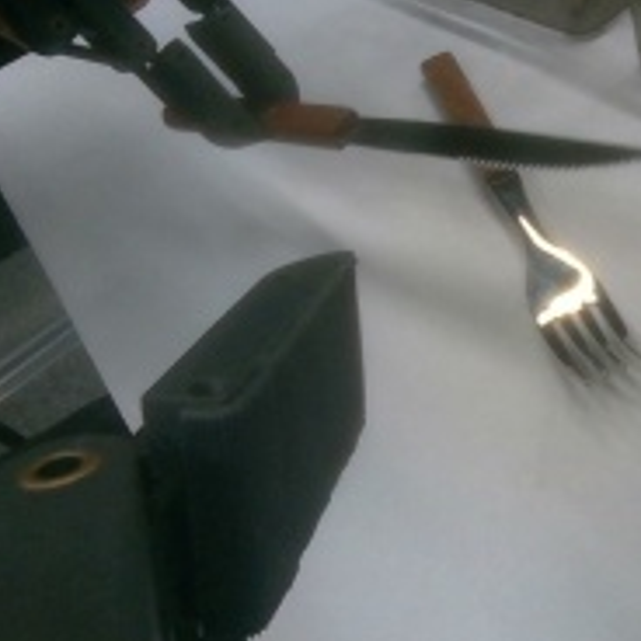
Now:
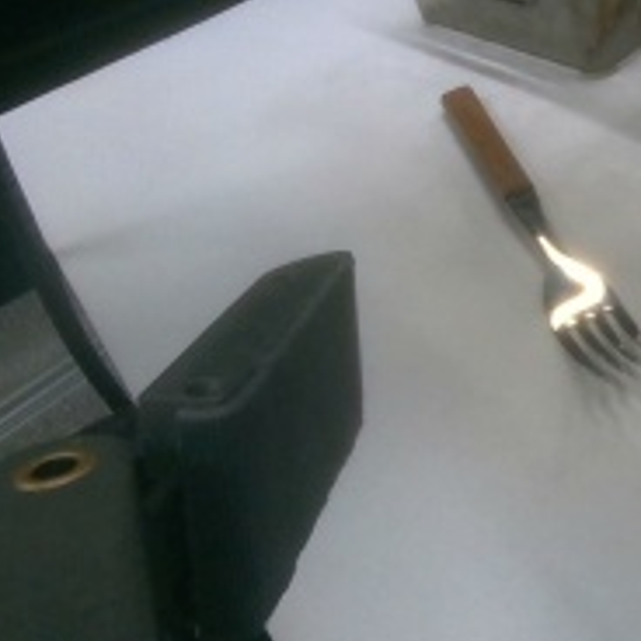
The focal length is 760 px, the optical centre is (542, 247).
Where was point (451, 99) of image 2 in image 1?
[431, 66]
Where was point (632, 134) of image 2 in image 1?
[619, 104]
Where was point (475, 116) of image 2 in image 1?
[456, 86]
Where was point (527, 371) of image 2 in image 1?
[510, 368]
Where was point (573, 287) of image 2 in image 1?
[559, 279]
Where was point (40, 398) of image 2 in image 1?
[45, 353]
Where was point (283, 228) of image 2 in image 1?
[260, 210]
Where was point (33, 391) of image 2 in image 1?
[38, 346]
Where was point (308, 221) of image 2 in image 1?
[285, 203]
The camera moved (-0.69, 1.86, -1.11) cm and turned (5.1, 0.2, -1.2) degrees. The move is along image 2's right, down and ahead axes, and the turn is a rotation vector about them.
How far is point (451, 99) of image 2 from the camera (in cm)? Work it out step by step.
Same point in image 1: (431, 66)
Lens distortion: small
Without the rotation = (431, 66) rotated by (-5.1, -0.2, 1.2) degrees = (433, 134)
Parallax in y = 134 - 99 = 35 px
Pixels from centre = 134 - 247 = -113 px
Depth = (focal length * move down - pixels from centre * move ahead) / parallax = (760 * 1.86 - (-113) * (-1.11)) / 35 = (1413.6 - 125.43) / 35 = 1288.17 / 35 = 36.8 cm
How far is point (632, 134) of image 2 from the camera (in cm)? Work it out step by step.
Same point in image 1: (619, 104)
Lens distortion: small
Without the rotation = (619, 104) rotated by (-5.1, -0.2, 1.2) degrees = (618, 175)
Parallax in y = 175 - 134 = 41 px
Pixels from centre = 175 - 247 = -72 px
Depth = (focal length * move down - pixels from centre * move ahead) / parallax = (760 * 1.86 - (-72) * (-1.11)) / 41 = (1413.6 - 79.92) / 41 = 1333.68 / 41 = 32.5 cm
